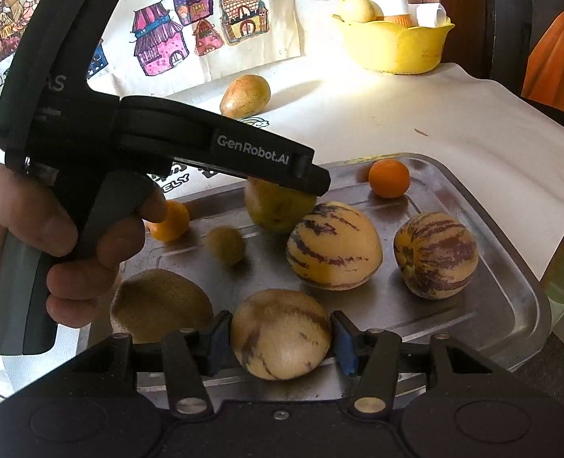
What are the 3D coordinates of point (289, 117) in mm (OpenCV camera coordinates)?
(10, -142, 368)

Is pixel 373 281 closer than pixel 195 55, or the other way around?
pixel 373 281

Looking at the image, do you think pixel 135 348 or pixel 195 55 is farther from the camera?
pixel 195 55

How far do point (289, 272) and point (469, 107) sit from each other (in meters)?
0.35

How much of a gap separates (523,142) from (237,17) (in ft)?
1.45

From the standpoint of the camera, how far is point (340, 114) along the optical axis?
13.98 inches

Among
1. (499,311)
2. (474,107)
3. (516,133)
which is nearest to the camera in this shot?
(499,311)

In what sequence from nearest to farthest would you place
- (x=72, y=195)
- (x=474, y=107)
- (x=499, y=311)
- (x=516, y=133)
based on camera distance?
1. (x=72, y=195)
2. (x=499, y=311)
3. (x=516, y=133)
4. (x=474, y=107)

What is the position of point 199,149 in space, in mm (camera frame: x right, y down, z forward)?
(-30, -29, 105)

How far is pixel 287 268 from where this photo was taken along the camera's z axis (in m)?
0.21

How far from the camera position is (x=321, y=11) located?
0.46 m

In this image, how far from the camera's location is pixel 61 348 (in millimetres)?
184

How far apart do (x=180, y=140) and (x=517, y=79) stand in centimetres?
84.2

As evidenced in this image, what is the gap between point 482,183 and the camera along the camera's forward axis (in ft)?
0.77

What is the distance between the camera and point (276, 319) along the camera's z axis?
0.379ft

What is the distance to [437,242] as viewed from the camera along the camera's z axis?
0.14 m

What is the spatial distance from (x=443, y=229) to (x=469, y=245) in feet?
0.06

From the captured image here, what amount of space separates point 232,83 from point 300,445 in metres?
0.39

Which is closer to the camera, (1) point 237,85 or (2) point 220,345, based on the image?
(2) point 220,345

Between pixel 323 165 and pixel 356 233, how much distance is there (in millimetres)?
118

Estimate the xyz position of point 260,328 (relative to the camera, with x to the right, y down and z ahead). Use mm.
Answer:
(-9, 39, 114)

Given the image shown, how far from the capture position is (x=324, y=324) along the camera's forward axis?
0.395 feet

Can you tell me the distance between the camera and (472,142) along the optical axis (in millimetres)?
284
